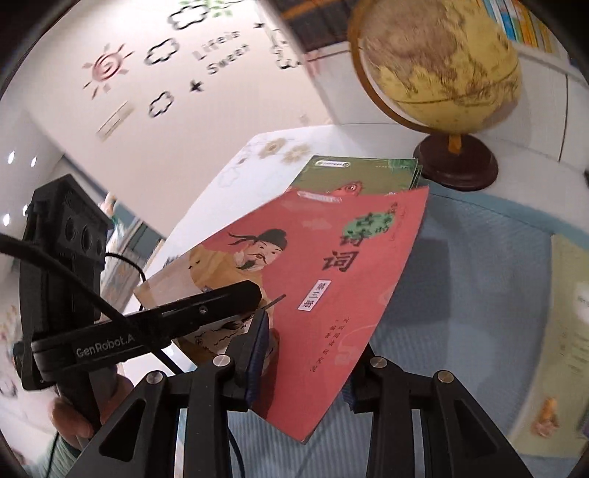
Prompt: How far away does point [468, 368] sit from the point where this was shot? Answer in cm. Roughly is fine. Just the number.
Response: 13

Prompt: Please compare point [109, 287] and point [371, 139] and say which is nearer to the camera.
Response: point [371, 139]

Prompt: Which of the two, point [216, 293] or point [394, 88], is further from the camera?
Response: point [394, 88]

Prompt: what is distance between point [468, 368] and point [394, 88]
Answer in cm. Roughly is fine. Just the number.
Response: 25

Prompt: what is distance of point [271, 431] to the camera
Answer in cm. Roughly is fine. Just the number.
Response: 18

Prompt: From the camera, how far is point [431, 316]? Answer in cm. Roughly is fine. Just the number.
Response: 17

